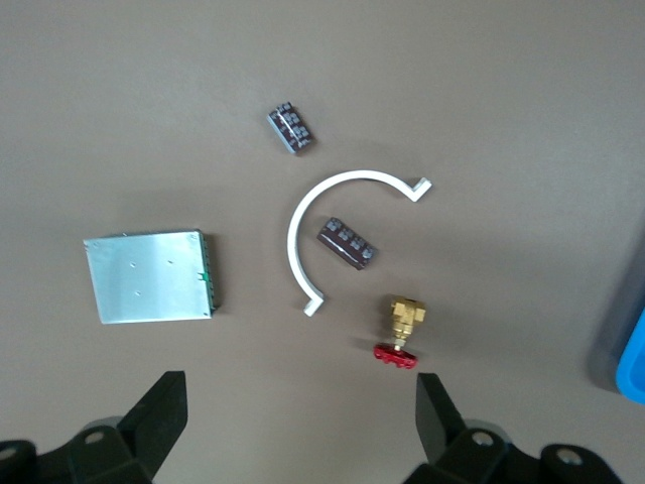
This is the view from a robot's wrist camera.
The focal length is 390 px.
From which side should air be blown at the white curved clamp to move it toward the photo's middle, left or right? Right
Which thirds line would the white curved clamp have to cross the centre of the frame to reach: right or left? Left
